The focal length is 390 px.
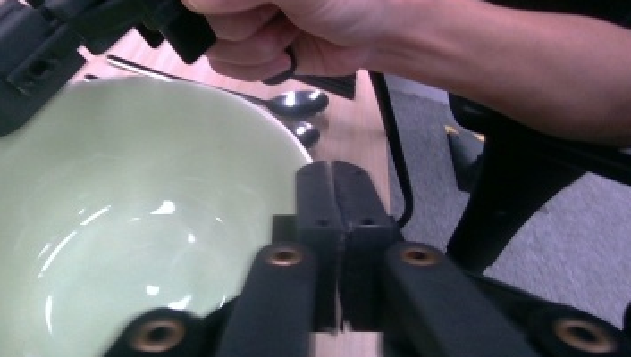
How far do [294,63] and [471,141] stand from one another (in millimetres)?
1542

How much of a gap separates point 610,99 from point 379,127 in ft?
0.54

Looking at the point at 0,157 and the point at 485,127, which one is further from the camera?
the point at 485,127

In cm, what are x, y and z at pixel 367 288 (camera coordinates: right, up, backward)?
(1.0, -2.2, -7.9)

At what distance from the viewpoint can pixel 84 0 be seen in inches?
4.43

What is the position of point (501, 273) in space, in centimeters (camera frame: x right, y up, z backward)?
(53.3, -27.5, -115.2)

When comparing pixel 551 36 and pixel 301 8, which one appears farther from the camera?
pixel 551 36

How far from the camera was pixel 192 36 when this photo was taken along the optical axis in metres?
0.15

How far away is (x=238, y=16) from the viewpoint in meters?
0.16

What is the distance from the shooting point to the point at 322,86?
0.36 metres

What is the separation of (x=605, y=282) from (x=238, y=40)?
4.829 ft

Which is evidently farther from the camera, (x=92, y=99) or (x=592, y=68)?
(x=592, y=68)

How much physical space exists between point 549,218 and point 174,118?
1511 millimetres

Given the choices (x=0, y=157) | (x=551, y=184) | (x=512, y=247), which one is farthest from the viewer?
(x=512, y=247)

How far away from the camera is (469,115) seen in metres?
0.34

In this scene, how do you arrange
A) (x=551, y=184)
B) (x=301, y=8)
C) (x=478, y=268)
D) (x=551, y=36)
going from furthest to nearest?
(x=478, y=268), (x=551, y=184), (x=551, y=36), (x=301, y=8)

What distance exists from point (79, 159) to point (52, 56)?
3.6 cm

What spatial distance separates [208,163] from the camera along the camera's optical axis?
0.530 feet

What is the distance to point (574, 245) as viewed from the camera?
132.5 cm

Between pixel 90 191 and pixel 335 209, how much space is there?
0.353ft

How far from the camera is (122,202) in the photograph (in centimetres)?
15.6

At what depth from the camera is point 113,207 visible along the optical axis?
0.506 feet

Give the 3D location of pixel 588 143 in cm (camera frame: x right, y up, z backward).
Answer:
(23.3, 3.0, -34.3)
